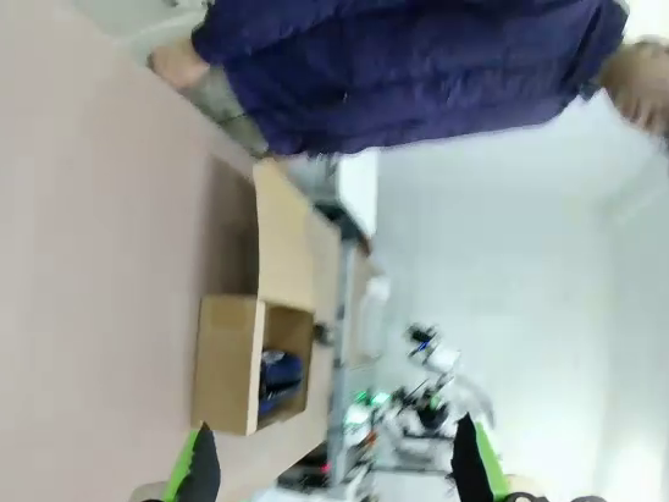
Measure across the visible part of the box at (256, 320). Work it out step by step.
True size ≈ 38.0 cm
Opposite edges: (248, 433), (269, 161)
Size in pixels = √((269 - 248)² + (433 - 161)²) = 273 px
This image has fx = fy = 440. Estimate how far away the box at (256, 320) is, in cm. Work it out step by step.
Distance from the camera = focal length × true size / size in pixels = 440 × 38.0 / 273 = 61.2 cm
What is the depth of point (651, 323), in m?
2.18
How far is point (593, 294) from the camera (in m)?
2.94
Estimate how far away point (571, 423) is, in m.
2.94
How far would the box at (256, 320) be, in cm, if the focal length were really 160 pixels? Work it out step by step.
Distance from the camera = focal length × true size / size in pixels = 160 × 38.0 / 273 = 22.3 cm
